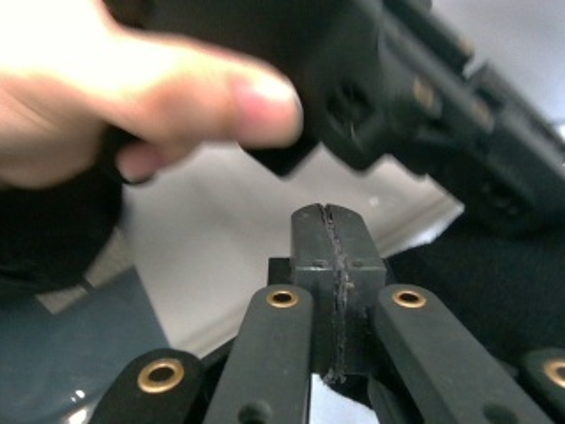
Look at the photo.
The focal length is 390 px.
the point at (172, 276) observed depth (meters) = 0.162
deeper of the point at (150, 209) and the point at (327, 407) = point at (150, 209)
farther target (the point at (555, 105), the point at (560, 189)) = point at (555, 105)
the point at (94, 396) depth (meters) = 0.137
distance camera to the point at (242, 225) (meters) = 0.172
